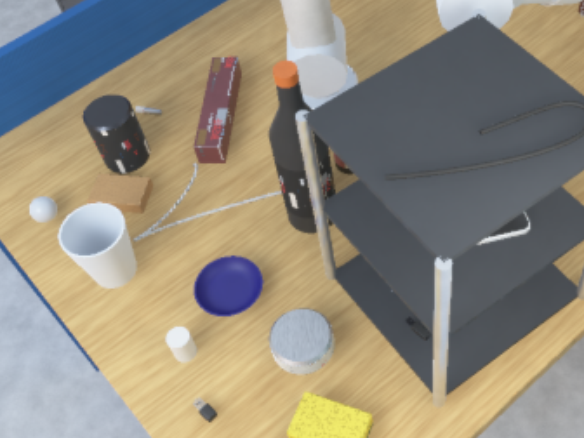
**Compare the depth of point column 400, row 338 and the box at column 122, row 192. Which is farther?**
the box at column 122, row 192

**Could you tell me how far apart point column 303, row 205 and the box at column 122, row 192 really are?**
~0.30 m

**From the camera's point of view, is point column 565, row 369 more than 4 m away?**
no

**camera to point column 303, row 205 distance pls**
~1.16 m

